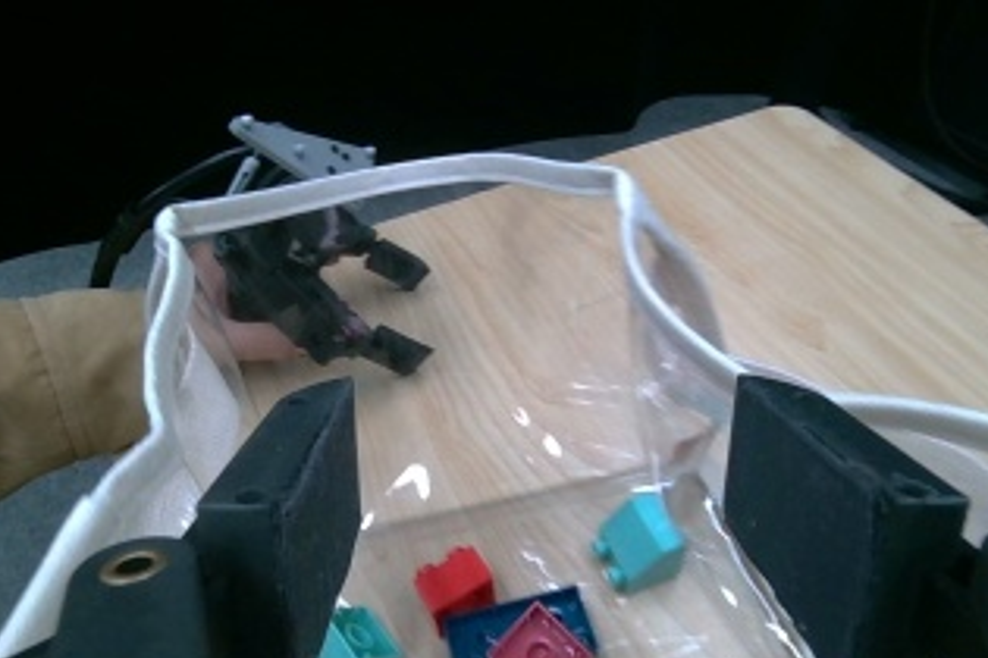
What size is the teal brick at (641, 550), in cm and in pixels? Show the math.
Physical span ~ 3.9 cm
Opposite edges: (621, 507), (657, 583)
Span in the image = sqrt((657 - 621)**2 + (583 - 507)**2) = 84 px
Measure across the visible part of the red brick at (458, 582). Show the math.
Physical span ~ 3.2 cm
Opposite edges: (424, 600), (488, 567)
Span in the image = sqrt((488 - 424)**2 + (600 - 567)**2) = 72 px
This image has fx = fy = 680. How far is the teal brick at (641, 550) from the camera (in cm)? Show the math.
Distance from the camera = focal length * physical span / span in the image = 680 * 3.9 / 84 = 31.6 cm
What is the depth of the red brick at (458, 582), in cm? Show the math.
Distance from the camera = focal length * physical span / span in the image = 680 * 3.2 / 72 = 30.2 cm
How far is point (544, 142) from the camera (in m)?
1.511
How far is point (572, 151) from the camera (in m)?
1.530
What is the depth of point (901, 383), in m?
0.395
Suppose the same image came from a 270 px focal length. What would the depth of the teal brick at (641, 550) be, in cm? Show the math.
Distance from the camera = focal length * physical span / span in the image = 270 * 3.9 / 84 = 12.5 cm
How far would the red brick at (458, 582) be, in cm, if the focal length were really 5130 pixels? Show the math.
Distance from the camera = focal length * physical span / span in the image = 5130 * 3.2 / 72 = 228.0 cm
